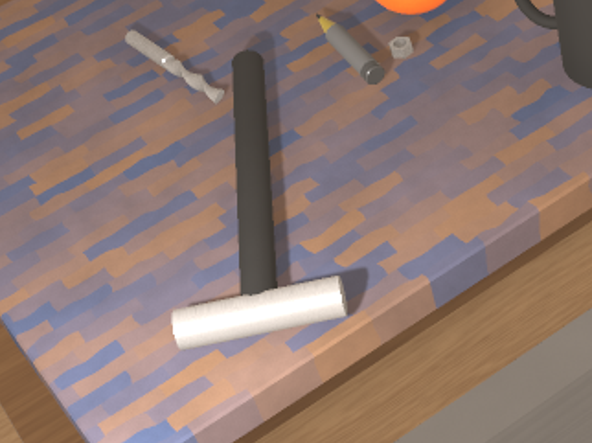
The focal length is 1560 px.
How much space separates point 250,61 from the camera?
118.8 cm

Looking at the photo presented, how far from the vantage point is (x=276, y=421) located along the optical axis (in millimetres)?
2049

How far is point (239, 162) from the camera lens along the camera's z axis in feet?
3.636

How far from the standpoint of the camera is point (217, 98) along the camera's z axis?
3.924 feet

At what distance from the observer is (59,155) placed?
3.939 ft
